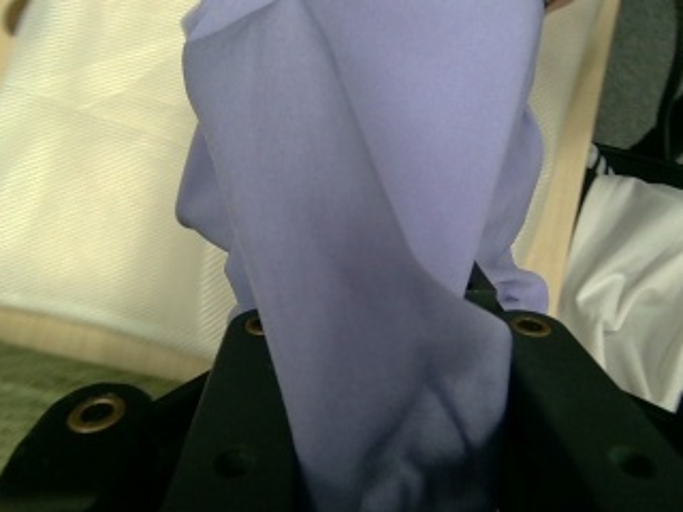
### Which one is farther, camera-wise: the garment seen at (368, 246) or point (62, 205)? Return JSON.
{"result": "point (62, 205)"}

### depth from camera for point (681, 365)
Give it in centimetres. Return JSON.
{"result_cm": 35.1}

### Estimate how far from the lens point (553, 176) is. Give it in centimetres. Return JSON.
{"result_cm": 40.4}

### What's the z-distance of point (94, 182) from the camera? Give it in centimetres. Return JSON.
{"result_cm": 39.2}

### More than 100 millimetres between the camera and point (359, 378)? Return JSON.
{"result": false}

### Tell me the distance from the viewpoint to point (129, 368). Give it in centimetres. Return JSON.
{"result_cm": 37.7}

